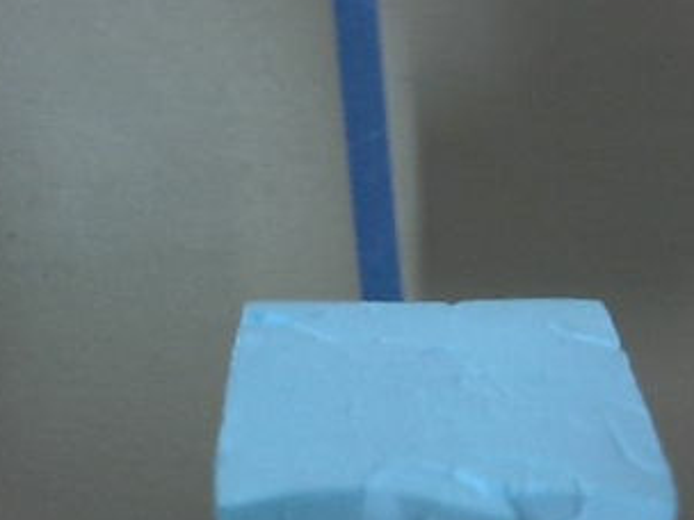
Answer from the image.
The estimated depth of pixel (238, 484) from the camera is 14.0 centimetres.
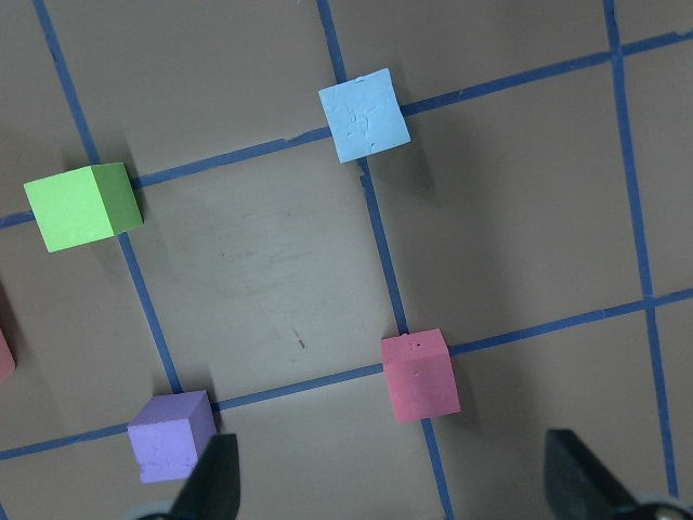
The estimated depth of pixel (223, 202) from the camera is 47.6 centimetres.
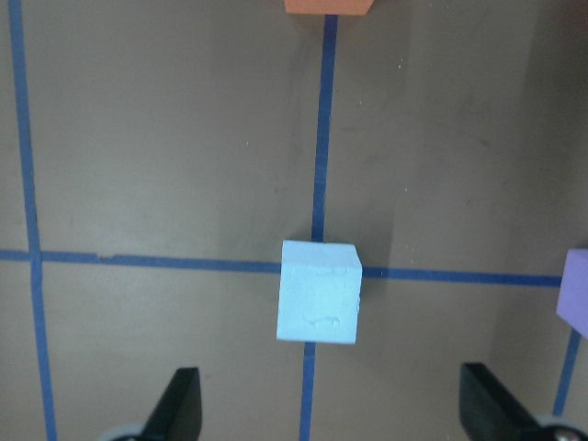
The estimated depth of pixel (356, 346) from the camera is 38.8 centimetres.
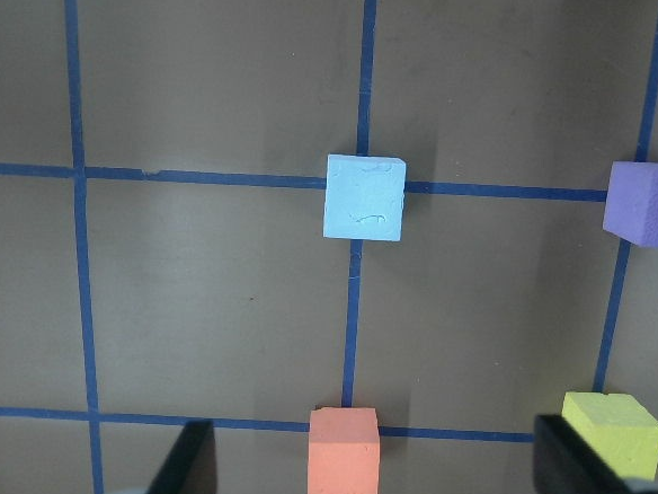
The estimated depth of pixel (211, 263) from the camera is 47.4 centimetres.
